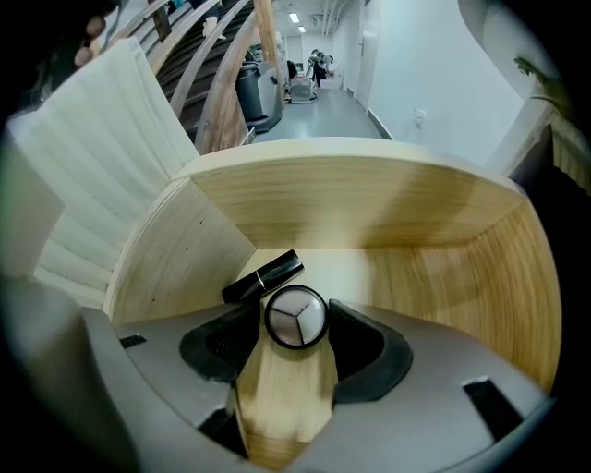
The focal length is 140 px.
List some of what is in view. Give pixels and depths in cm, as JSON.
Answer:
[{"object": "open wooden drawer", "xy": [370, 222], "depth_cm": 8.8}]

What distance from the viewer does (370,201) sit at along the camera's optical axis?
7.0cm

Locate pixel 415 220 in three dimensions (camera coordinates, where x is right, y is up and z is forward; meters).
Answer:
(0.085, 0.009, 0.081)

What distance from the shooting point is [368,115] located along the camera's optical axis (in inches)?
53.68

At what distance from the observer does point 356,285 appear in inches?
4.58

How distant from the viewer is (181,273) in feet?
0.238

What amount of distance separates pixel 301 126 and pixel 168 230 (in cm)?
167.0

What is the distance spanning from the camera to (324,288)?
11.9 cm

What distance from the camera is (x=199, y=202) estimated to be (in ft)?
0.229

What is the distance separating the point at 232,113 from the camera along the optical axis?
82.1 cm

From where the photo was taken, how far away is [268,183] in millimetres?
64

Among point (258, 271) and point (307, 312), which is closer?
point (307, 312)

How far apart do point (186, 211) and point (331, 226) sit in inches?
3.60

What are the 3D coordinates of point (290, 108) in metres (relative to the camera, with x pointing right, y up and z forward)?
(-0.065, 1.765, 1.595)

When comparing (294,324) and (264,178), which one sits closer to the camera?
(264,178)

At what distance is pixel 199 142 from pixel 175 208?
88.1 cm

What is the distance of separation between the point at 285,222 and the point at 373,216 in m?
0.058

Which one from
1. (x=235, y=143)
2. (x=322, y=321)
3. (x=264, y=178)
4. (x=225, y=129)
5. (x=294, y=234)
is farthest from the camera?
(x=235, y=143)
